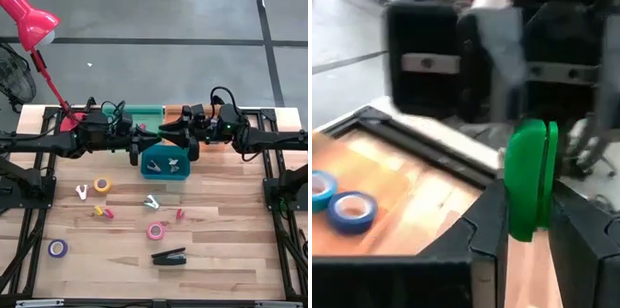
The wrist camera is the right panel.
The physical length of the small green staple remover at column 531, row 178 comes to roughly 4cm.
